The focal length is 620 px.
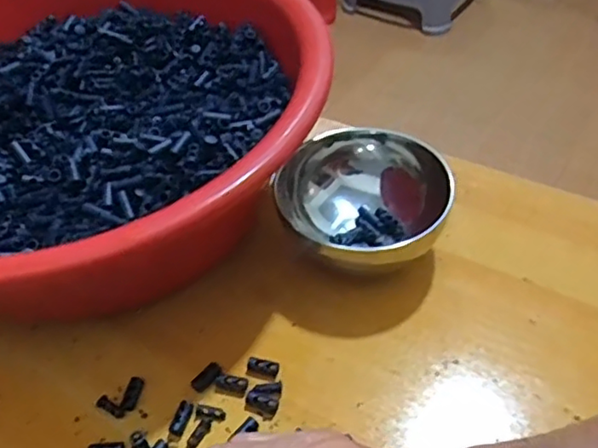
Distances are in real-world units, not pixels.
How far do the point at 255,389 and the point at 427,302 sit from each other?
0.122 m

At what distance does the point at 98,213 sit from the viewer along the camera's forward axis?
352 mm

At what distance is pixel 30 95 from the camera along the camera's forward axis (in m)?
0.428

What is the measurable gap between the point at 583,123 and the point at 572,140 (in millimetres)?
50

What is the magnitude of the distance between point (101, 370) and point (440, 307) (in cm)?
21.1

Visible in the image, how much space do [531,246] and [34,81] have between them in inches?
14.25

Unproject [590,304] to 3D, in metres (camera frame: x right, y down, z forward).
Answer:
(0.181, 0.050, 0.384)

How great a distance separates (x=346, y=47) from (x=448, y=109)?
323mm

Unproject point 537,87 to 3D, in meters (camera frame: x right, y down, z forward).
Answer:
(0.583, -0.333, 1.511)

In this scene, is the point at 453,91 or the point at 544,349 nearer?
the point at 544,349

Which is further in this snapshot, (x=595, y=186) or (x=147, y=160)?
(x=595, y=186)

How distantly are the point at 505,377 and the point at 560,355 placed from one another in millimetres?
37

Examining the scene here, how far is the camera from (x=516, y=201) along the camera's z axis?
0.452 metres

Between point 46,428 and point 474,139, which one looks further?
point 474,139

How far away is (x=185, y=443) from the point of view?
0.335m

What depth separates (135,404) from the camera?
0.353 metres

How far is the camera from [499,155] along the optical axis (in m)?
1.607

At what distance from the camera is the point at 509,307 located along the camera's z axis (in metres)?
0.385

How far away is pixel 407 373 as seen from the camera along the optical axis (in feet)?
1.182

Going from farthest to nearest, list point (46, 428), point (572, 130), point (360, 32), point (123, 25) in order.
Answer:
point (360, 32) > point (572, 130) > point (123, 25) > point (46, 428)

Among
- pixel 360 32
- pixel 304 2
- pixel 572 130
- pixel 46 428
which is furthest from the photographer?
pixel 360 32

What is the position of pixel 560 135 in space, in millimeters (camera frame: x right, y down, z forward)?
(637, -215, 1510)

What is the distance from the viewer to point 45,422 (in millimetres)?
352
